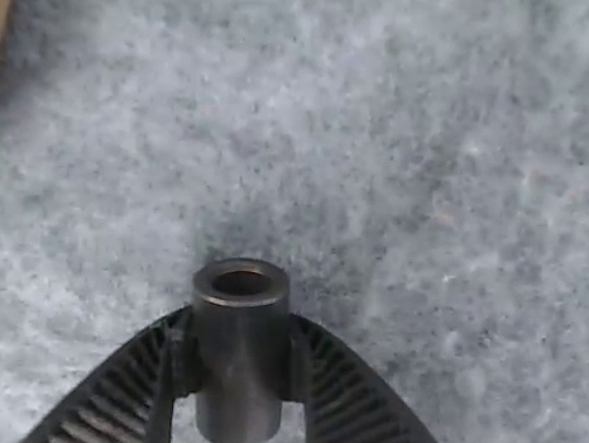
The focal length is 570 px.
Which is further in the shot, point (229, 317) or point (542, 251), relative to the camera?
point (542, 251)

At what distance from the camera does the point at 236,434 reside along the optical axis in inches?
4.45

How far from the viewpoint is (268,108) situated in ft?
0.392

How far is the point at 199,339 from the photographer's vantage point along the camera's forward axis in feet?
0.359

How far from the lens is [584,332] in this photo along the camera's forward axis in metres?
0.129

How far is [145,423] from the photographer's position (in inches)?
3.58

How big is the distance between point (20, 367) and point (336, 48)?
97 mm

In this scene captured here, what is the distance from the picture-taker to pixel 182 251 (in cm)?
12.3

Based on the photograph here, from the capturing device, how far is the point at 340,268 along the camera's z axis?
125mm

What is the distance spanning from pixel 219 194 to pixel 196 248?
0.042ft

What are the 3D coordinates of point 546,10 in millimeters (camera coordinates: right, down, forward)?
(51, -42, 118)

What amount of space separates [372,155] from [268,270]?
0.033 m

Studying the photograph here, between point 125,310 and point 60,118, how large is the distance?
4.3 centimetres

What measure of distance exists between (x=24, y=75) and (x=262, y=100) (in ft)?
0.160

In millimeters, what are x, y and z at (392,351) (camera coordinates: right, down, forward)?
(22, 29, 128)

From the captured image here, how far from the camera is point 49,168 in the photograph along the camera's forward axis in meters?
0.119

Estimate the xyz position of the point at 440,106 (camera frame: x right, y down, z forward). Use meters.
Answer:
(0.030, -0.024, 0.120)

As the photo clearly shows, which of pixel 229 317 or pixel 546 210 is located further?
pixel 546 210

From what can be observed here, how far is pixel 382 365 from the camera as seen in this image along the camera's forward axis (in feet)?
0.421
